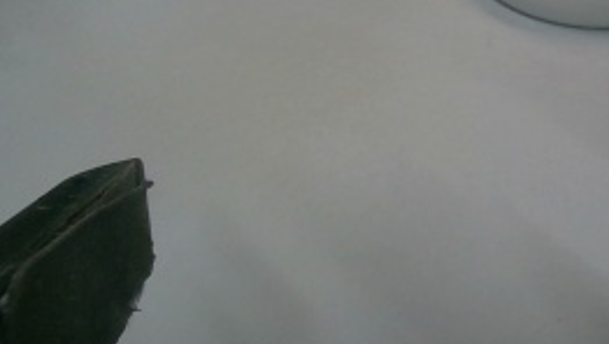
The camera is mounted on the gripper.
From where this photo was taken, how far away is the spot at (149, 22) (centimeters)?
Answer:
26.7 cm
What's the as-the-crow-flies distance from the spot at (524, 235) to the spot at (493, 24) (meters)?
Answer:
0.124 m
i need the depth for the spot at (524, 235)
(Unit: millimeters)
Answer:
160 mm
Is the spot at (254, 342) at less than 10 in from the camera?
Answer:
yes
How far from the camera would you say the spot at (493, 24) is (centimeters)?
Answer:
23.9 cm
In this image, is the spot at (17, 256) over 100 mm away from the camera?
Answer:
no
